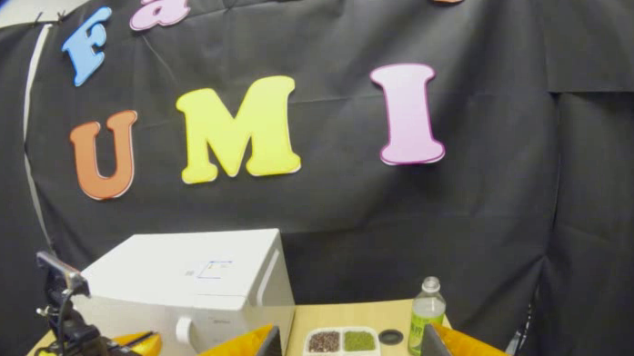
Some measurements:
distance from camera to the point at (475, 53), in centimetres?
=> 67.2 centimetres.
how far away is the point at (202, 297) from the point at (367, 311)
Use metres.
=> 0.420 metres.
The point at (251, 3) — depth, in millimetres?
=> 725 millimetres.
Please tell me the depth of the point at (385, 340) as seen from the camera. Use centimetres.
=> 50.7 centimetres.
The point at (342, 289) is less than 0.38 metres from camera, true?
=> No.
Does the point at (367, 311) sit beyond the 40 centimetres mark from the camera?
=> Yes.
